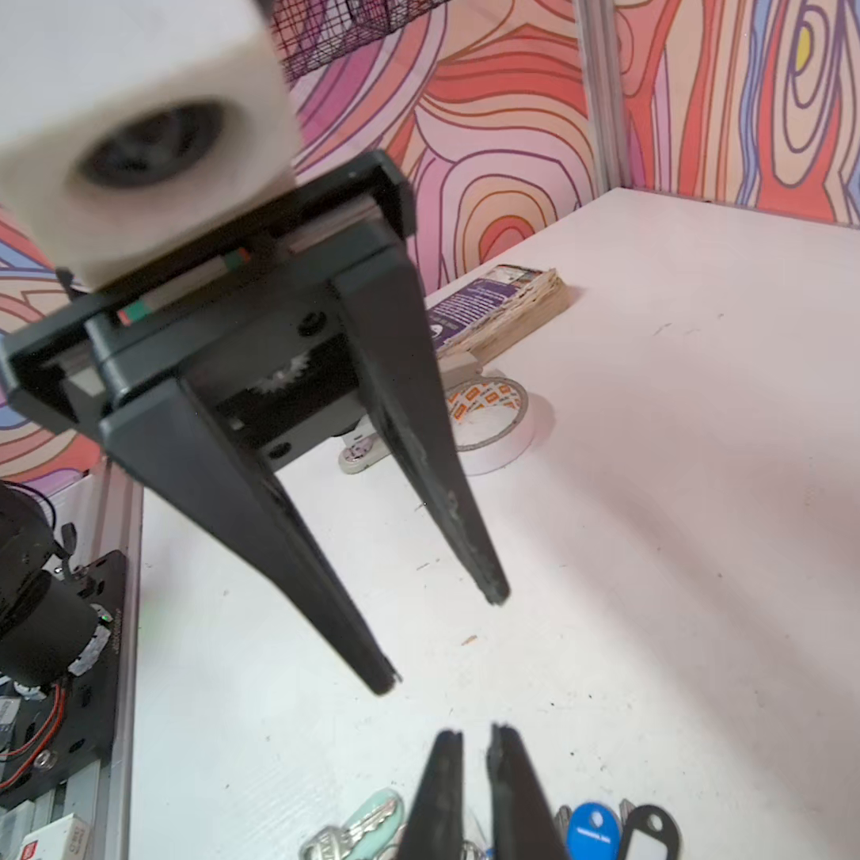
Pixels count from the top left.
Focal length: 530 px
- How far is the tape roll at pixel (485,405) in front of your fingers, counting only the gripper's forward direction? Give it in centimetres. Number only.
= 36.5
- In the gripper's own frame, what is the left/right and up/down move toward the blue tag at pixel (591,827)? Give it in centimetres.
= 5.6 right, then 15.5 down
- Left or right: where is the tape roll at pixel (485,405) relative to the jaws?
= right
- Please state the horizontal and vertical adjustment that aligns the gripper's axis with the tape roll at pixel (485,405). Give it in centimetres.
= 1.9 right, then 8.4 down
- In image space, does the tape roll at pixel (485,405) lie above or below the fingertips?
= above
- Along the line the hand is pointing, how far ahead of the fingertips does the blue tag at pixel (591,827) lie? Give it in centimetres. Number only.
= 7.7
